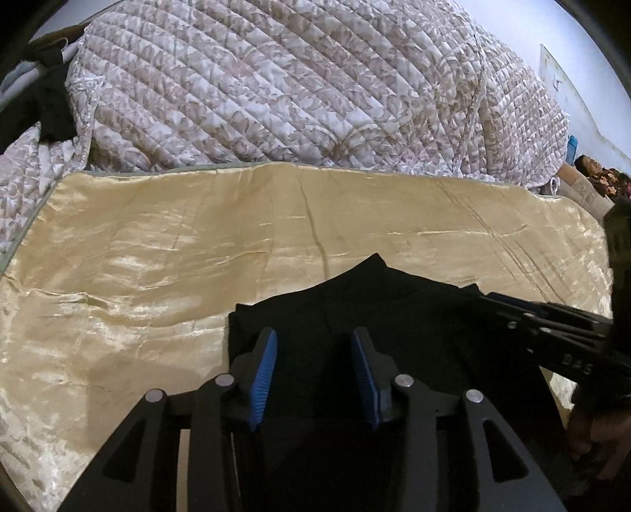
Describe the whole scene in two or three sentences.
A black piece of fabric lies on a shiny gold sheet, with a black gripper in the foreground and another black gripper, held by a hand, at the right. Behind the sheet is a large pale quilted cover with a floral pattern, and some dark and grey cloth is piled at the upper left.
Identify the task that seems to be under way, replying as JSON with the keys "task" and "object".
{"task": "handling or folding cloth", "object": "black fabric item"}
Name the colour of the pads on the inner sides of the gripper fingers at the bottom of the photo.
Blue
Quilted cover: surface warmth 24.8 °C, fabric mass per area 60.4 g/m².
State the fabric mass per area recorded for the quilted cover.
60.4 g/m²
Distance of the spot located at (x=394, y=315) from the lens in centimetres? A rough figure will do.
15 centimetres
